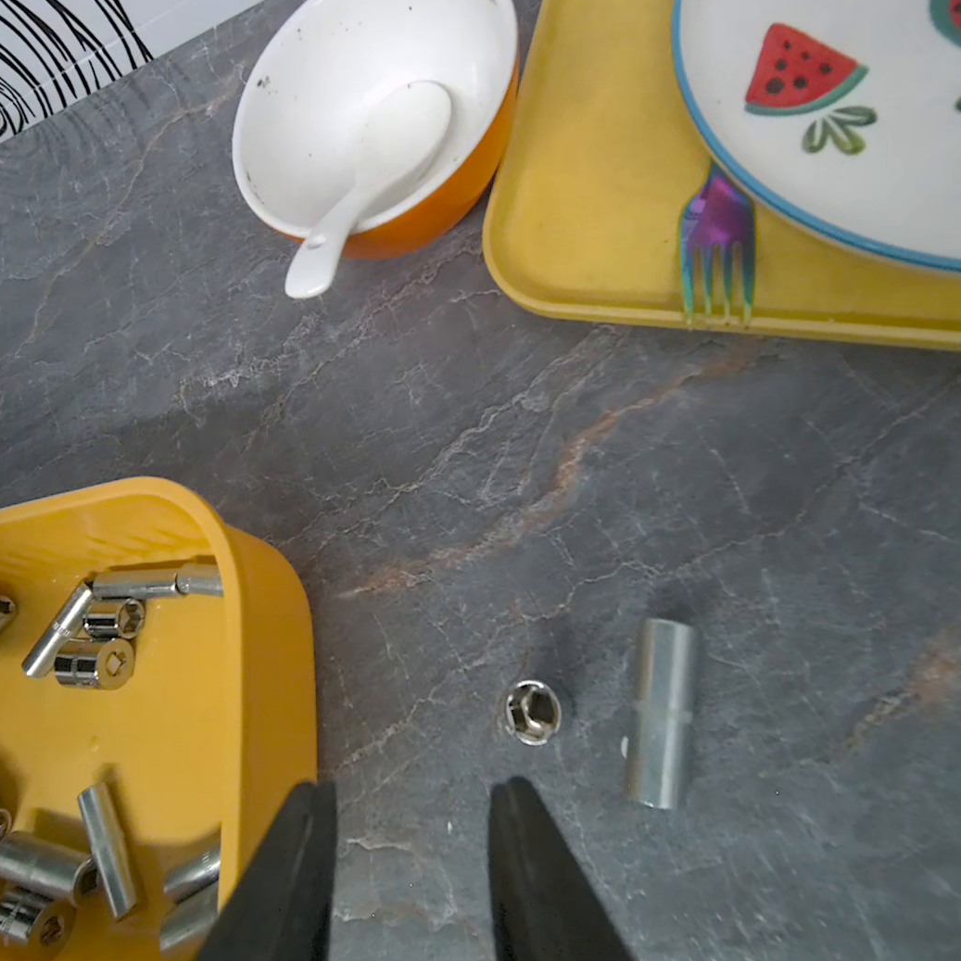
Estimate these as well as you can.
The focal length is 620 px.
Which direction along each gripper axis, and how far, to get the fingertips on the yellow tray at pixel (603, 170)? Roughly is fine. Right: 74 mm, up: 73 mm, forward: 201 mm.
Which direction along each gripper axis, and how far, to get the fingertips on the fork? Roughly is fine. Right: 107 mm, up: 62 mm, forward: 169 mm.
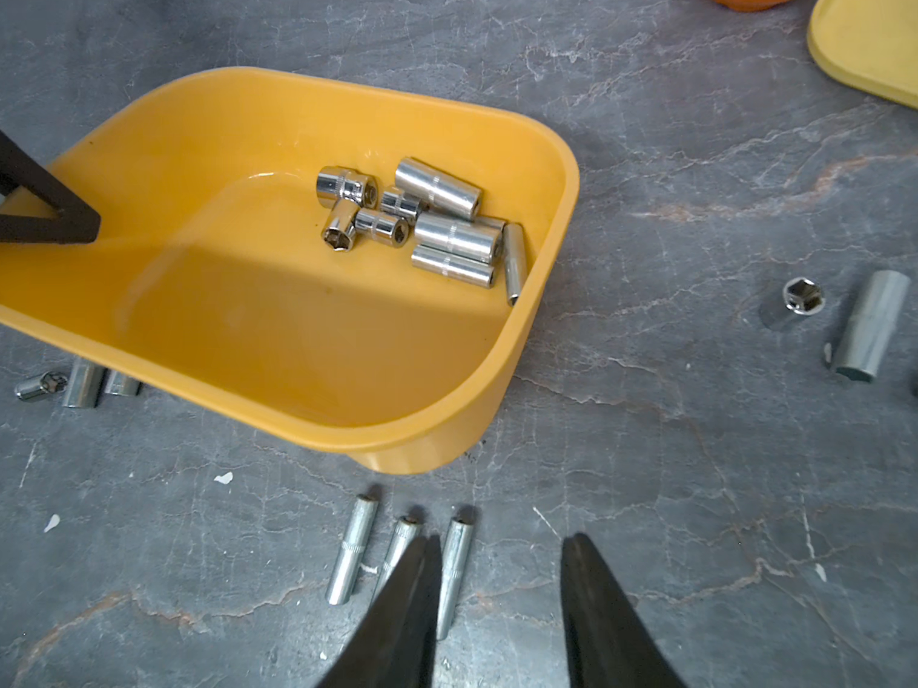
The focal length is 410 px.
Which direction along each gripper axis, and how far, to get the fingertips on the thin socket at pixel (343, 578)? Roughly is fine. Left: 76 mm, down: 103 mm, forward: 62 mm.
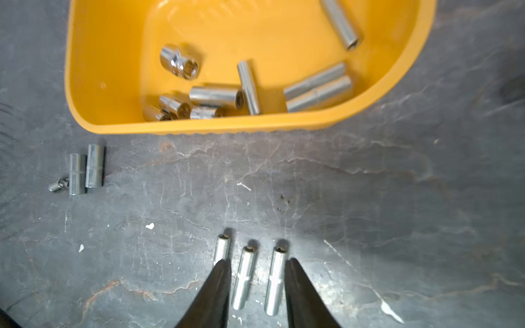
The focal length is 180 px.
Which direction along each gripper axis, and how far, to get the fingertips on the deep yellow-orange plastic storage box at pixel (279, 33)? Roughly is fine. Right: 18 mm, up: 111 mm, forward: 128 mm.
